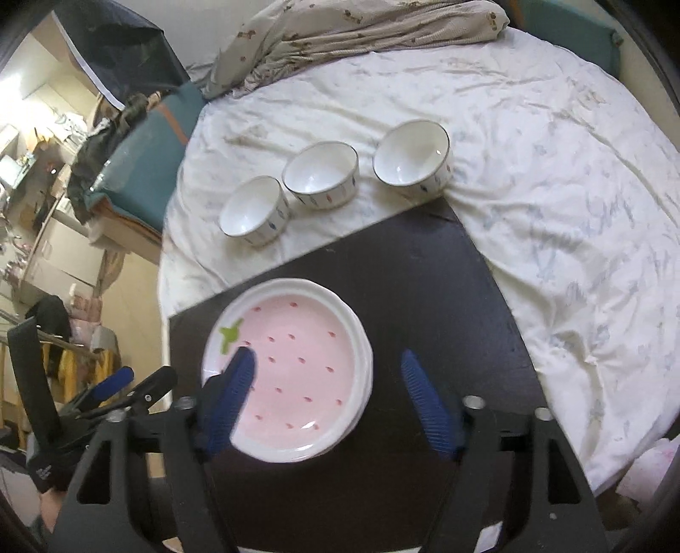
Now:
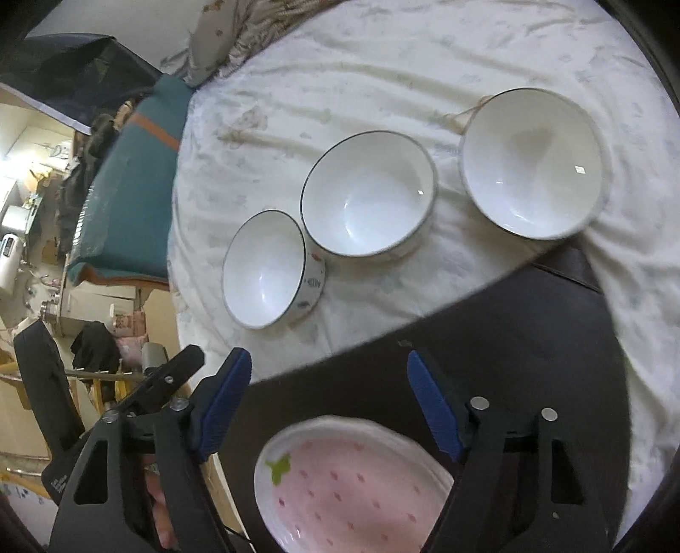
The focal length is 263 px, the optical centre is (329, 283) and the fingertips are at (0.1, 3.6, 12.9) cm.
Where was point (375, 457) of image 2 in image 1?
[305, 313]
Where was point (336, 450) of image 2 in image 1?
[277, 311]
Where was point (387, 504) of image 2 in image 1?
[311, 358]
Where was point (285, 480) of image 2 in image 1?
[232, 349]
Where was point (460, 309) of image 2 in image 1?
[365, 231]
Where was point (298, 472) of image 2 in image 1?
[243, 341]
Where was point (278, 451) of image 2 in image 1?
[233, 316]
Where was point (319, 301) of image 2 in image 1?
[280, 234]
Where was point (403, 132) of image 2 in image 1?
[349, 144]
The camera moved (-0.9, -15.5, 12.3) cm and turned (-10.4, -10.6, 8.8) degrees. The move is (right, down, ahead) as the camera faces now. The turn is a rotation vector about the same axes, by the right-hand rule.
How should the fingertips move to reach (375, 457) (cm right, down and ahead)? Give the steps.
Match in image 1: (305, 313)
Lens distortion: too large to triangulate
Estimated depth ≈ 16.5 cm
Right of the camera ≈ 3.5 cm
Down from the camera ≈ 13.2 cm
Offset = (right, down, depth) − fingertips = (3.5, 13.2, 16.5) − (0.1, 3.6, 12.9) = (3.4, 9.6, 3.6) cm
Between the fingers? no
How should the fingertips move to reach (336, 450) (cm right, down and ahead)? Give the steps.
Match in image 1: (277, 311)
Lens distortion: too large to triangulate
Estimated depth ≈ 18.4 cm
Right of the camera ≈ 0.6 cm
Down from the camera ≈ 13.7 cm
Offset = (right, down, depth) − fingertips = (0.6, 13.7, 18.4) − (0.1, 3.6, 12.9) = (0.5, 10.1, 5.5) cm
Between the fingers? no
